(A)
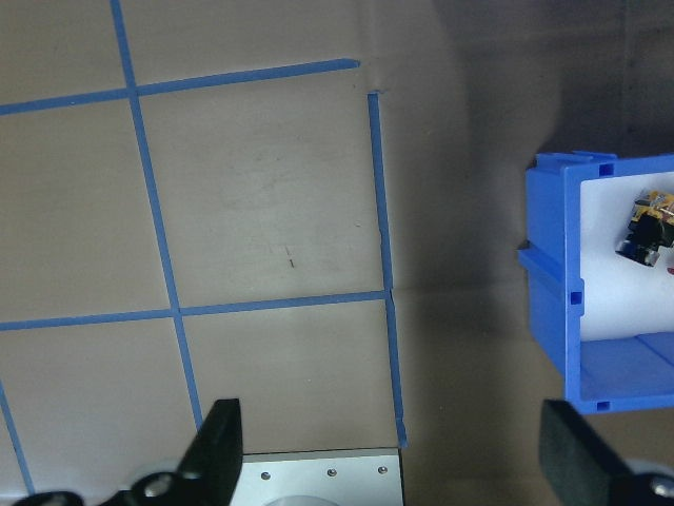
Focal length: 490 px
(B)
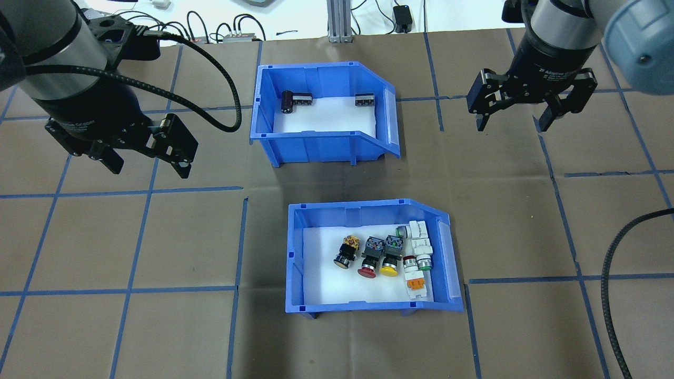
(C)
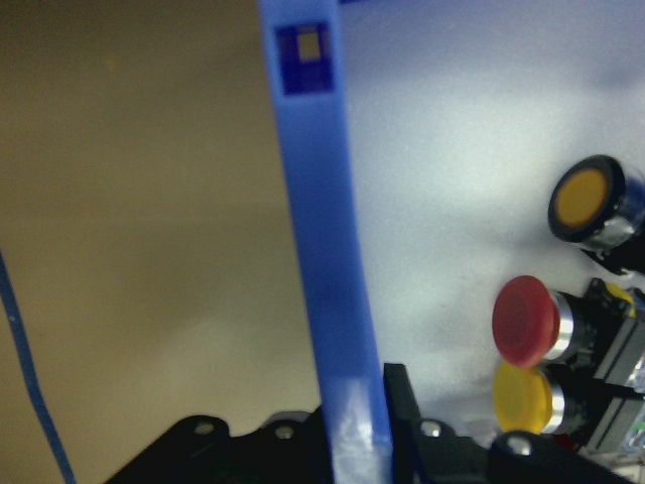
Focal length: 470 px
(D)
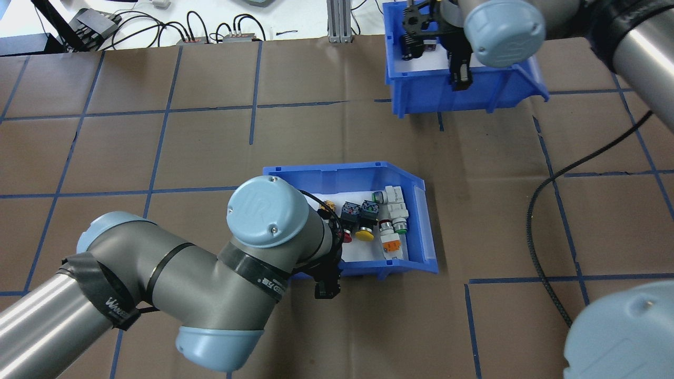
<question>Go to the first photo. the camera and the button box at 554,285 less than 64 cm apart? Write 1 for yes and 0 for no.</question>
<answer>1</answer>
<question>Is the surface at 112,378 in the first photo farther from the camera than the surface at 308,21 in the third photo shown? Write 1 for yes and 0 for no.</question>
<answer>1</answer>
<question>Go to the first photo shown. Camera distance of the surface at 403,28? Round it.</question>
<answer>46 cm</answer>
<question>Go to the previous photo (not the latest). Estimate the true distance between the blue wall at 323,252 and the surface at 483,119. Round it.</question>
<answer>17 cm</answer>
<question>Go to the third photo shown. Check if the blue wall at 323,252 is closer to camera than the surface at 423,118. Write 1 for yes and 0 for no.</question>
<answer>1</answer>
